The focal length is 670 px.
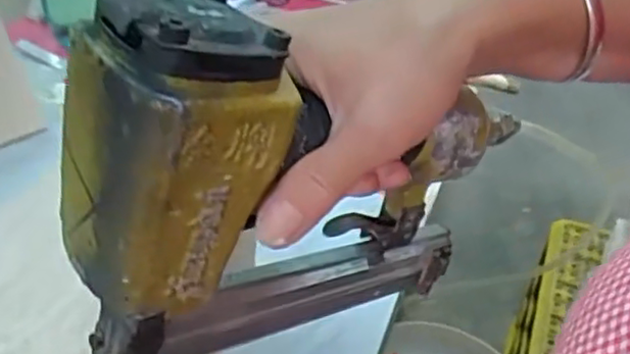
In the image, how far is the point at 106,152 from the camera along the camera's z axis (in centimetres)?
20.8

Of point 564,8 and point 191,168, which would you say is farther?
point 564,8

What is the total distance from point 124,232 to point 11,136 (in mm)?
450

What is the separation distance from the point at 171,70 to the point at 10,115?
18.62 inches

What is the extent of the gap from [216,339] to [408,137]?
0.125 metres

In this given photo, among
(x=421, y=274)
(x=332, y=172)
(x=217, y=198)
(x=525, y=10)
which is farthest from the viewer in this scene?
(x=421, y=274)

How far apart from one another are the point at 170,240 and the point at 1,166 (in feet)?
1.370

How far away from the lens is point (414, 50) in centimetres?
25.2

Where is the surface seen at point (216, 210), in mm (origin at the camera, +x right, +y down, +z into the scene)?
(-32, 11, 222)

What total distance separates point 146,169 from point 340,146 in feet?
0.238

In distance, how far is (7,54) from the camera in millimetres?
612

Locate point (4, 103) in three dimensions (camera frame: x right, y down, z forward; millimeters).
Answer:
(-266, -63, 610)

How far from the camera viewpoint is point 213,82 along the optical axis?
19.9 cm

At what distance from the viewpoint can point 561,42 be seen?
289 millimetres

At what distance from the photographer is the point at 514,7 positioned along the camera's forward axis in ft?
0.908

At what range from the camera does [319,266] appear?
330 millimetres

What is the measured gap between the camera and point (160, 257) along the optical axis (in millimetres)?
220

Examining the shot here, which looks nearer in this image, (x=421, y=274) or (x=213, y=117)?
(x=213, y=117)

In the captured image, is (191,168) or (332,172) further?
(332,172)

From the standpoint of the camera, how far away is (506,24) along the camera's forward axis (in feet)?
0.894

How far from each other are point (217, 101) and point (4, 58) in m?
0.481

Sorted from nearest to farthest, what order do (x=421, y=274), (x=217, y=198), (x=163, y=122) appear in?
(x=163, y=122) < (x=217, y=198) < (x=421, y=274)

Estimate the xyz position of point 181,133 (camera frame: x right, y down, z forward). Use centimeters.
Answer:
(-3.8, -1.2, 19.7)
